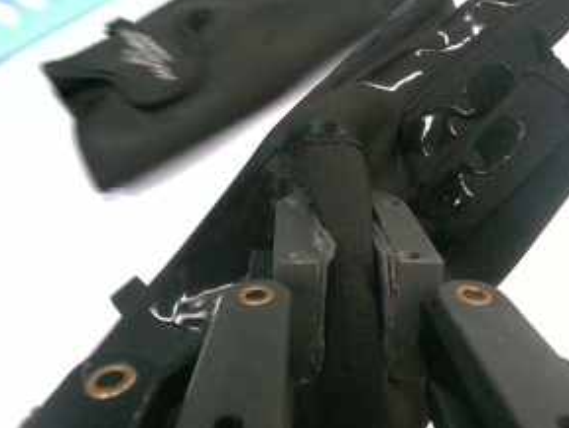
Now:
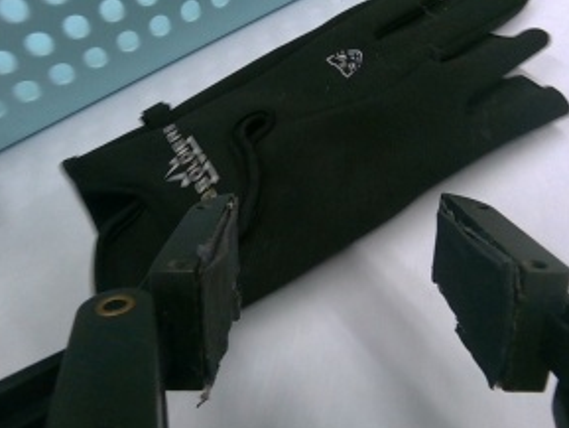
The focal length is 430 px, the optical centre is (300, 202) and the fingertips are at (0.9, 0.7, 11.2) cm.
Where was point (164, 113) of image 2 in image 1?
[123, 25]
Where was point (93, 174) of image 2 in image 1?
[67, 69]
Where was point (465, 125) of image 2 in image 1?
[363, 2]
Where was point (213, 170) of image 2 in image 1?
[168, 54]
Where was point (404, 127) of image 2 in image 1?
[319, 11]
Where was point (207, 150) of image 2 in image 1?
[161, 42]
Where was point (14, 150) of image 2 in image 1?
out of view
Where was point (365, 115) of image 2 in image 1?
[287, 4]
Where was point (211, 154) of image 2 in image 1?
[165, 45]
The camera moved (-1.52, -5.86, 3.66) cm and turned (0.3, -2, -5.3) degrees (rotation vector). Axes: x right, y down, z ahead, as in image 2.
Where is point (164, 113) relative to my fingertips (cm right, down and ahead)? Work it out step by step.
Match in image 1: (123, 25)
Lens distortion: small
With the camera's turn undone = (123, 25) rotated by (-0.3, 2, 5.3) degrees = (157, 15)
Disparity in y = 15 - 113 = -98 px
Pixels from centre = 15 - 202 = -187 px
Depth = (focal length * move down - pixels from centre * move ahead) / disparity = (430 * (-5.86) - (-187) * 3.66) / (-98) = (-2519.8 - (-684.42)) / (-98) = -1835.38 / (-98) = 18.7 cm
Right of the camera = (x - centre x) * depth / focal length = (164 - 300) * 18.7 / 430 = -5.9 cm
Down from the camera = (y - centre y) * depth / focal length = (113 - 202) * 18.7 / 430 = -3.9 cm
From the fingertips = (right, down, depth) - fingertips = (-5.9, -3.9, 18.7) - (0.9, 0.7, 11.2) = (-6.8, -4.6, 7.5) cm
Would the fingertips close on that exact spot? no
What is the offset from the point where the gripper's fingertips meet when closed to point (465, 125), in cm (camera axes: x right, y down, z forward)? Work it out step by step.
Match in image 1: (363, 2)
Lens distortion: small
With the camera's turn undone = (363, 2) rotated by (-0.3, 2, 5.3) degrees = (396, 11)
Disparity in y = 11 - 125 = -114 px
Pixels from centre = 11 - 202 = -191 px
Depth = (focal length * move down - pixels from centre * move ahead) / disparity = (430 * (-5.86) - (-191) * 3.66) / (-114) = (-2519.8 - (-699.06)) / (-114) = -1820.74 / (-114) = 16.0 cm
Right of the camera = (x - centre x) * depth / focal length = (465 - 300) * 16.0 / 430 = 6.1 cm
Down from the camera = (y - centre y) * depth / focal length = (125 - 202) * 16.0 / 430 = -2.9 cm
From the fingertips = (right, down, depth) - fingertips = (6.1, -2.9, 16.0) - (0.9, 0.7, 11.2) = (5.2, -3.6, 4.8) cm
Would the fingertips close on that exact spot? no
